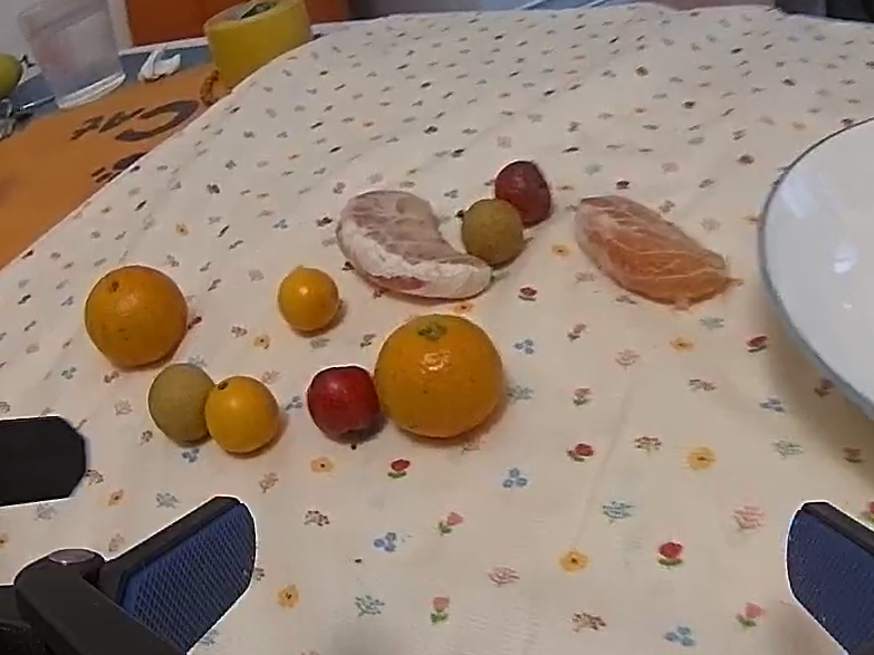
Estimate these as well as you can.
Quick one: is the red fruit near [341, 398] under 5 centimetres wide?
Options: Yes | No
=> Yes
